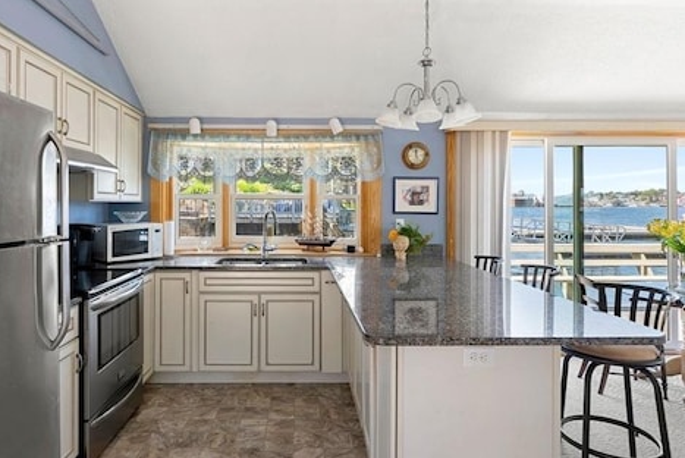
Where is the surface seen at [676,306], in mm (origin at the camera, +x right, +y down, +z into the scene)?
(2234, 510, 3126)

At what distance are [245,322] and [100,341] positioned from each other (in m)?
1.24

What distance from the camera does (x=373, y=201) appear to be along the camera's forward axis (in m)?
4.04

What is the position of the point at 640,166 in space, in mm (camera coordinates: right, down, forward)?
(2937, -633, 4512)

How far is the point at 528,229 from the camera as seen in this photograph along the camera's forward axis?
449 centimetres

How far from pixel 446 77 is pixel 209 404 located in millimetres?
3194

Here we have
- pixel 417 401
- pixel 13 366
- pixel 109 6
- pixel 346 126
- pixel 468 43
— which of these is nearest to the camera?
pixel 13 366

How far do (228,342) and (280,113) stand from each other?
2.07 meters

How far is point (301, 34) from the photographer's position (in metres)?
3.06

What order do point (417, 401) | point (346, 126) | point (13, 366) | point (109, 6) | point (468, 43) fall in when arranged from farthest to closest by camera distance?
point (346, 126) > point (468, 43) > point (109, 6) > point (417, 401) > point (13, 366)

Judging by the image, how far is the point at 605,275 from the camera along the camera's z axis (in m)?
4.62

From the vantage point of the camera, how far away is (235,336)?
11.1 ft

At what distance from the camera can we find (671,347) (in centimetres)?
445

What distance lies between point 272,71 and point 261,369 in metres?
2.41

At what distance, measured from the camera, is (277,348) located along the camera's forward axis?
11.2 feet

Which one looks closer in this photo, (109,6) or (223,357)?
(109,6)

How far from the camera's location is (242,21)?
9.50ft

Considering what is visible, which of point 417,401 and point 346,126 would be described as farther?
point 346,126

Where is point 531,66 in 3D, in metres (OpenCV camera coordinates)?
(1.50, -1.31, 3.52)

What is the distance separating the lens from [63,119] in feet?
7.68

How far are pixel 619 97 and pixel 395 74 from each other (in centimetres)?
203

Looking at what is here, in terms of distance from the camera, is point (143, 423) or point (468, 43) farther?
point (468, 43)

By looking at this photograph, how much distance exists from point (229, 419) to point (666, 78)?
432cm
